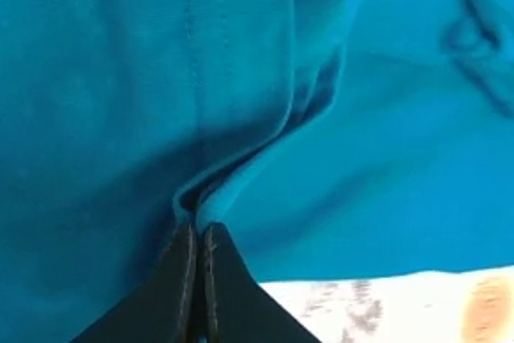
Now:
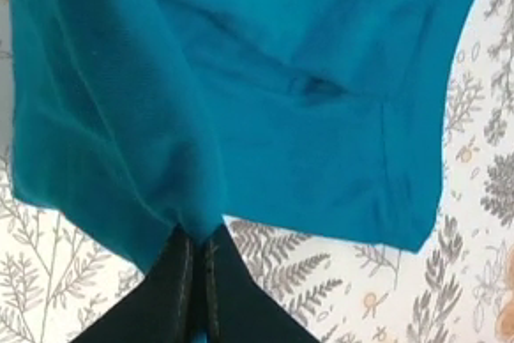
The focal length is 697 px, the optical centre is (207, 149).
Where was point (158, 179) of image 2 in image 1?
moved
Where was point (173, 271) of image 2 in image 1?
on the gripper
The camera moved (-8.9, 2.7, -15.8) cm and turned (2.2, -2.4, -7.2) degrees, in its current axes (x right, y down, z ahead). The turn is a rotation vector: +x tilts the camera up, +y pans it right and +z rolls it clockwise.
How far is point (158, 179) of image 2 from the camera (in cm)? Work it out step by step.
Same point in image 1: it moved, so can't triangulate
Estimated depth ≈ 14.9 cm
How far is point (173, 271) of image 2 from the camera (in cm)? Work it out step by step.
Same point in image 1: it moves with the camera, so can't triangulate
Estimated depth ≈ 11.4 cm
